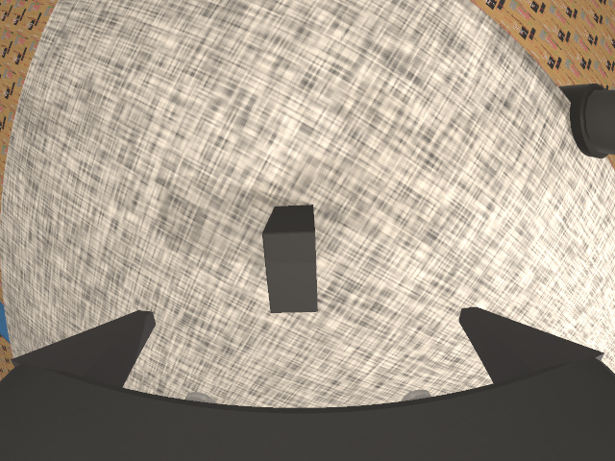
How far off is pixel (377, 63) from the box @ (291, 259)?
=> 178 mm
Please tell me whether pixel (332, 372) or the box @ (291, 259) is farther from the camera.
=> pixel (332, 372)
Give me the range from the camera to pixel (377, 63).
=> 220 mm
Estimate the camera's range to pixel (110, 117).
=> 231 mm
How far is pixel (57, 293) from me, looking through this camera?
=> 295 mm
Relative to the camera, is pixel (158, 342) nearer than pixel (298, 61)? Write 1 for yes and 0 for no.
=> 0
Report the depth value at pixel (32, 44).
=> 920 mm
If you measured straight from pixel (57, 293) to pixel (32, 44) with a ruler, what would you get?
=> 1814 mm
